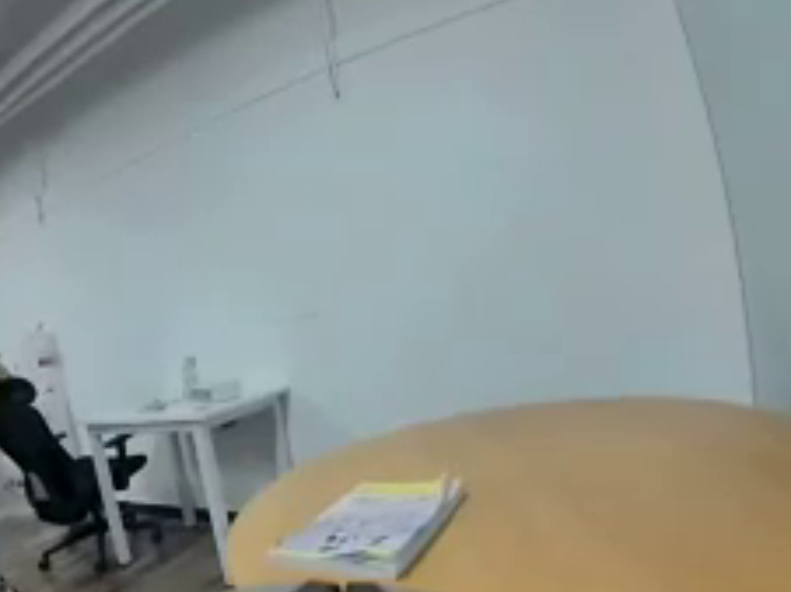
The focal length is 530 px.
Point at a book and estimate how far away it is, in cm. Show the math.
Position in the image: (379, 527)
Edges: (280, 541), (444, 526)
Apparent span = sqrt((444 - 280)^2 + (541 - 526)^2) = 165 px
Actual span ≈ 22.4 cm
Depth = focal length * actual span / apparent span = 530 * 22.4 / 165 = 72.0 cm
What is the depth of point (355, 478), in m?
0.972
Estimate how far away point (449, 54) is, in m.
2.030
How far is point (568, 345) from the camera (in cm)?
189.7
